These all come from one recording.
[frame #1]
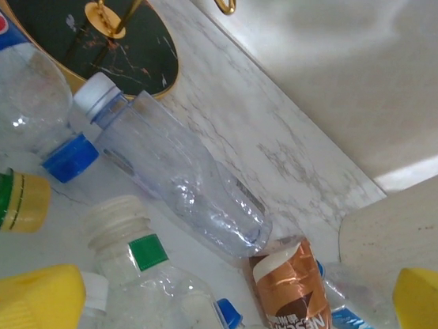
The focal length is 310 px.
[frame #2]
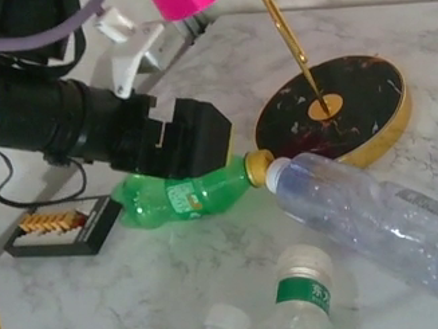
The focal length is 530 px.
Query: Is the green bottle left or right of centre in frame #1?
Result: left
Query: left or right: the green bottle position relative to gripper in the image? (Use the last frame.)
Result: left
